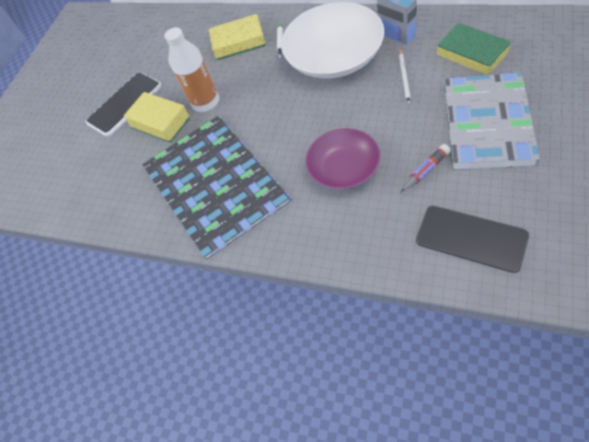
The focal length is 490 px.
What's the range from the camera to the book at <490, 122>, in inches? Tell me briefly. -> Depth: 31.6 inches.
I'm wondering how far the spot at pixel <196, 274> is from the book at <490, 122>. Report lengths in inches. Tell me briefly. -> Around 44.2 inches, point to point.
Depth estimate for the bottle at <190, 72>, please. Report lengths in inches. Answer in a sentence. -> Its depth is about 34.8 inches.
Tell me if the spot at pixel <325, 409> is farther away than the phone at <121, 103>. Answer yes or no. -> Yes.
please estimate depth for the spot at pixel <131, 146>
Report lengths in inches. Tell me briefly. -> Roughly 37.6 inches from the viewpoint.
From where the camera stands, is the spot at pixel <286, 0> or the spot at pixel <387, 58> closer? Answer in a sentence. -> The spot at pixel <387, 58> is nearer.
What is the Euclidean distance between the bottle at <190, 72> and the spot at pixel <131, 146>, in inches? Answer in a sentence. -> My estimate is 7.6 inches.
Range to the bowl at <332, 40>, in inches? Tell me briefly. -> Roughly 39.1 inches from the viewpoint.
